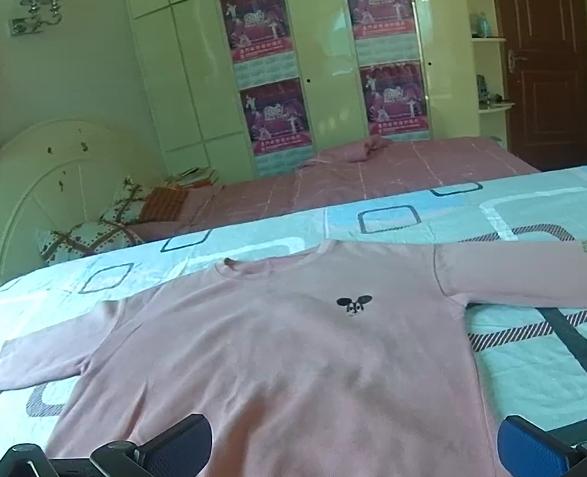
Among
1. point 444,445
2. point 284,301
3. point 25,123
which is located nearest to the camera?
point 444,445

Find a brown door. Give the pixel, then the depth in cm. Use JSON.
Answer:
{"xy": [537, 45], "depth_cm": 281.6}

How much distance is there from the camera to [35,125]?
1565 mm

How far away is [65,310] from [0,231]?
835mm

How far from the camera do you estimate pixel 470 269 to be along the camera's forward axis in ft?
1.846

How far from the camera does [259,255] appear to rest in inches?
30.24

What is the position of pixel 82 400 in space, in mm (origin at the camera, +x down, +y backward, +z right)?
(193, -486, -280)

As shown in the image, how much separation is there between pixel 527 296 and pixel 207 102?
8.663 feet

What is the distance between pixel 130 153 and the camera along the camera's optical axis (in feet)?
7.852

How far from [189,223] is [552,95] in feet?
9.638

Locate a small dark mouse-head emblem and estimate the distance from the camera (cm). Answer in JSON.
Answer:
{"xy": [354, 304], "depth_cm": 54.9}

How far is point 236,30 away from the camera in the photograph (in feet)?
8.398

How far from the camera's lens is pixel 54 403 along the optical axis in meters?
0.499

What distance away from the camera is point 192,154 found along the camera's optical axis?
9.552ft

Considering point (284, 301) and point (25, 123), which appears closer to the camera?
point (284, 301)

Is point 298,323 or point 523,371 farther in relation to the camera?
point 298,323

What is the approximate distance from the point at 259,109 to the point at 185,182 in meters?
0.670

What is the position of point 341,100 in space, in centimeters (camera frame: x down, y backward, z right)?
(-89.8, -270.9, 28.7)

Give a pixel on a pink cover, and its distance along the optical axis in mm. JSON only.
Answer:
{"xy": [385, 168], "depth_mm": 1907}

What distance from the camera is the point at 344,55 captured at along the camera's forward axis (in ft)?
8.501
